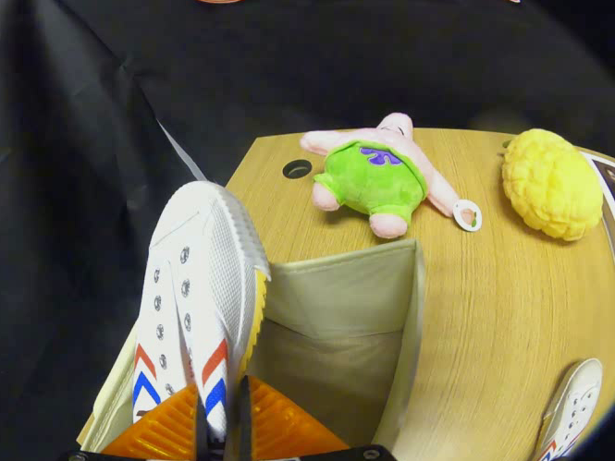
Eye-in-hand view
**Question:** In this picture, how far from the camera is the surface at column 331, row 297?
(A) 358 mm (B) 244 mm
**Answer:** B

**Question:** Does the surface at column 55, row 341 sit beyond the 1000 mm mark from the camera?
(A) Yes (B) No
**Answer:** B

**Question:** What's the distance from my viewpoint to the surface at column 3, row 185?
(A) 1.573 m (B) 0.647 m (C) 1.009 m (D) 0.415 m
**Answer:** D

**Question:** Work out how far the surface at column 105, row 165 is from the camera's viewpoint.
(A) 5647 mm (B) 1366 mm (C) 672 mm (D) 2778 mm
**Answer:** C

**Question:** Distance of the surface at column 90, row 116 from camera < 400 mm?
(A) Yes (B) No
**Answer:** B

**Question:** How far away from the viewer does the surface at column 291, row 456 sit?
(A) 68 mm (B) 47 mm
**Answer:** A

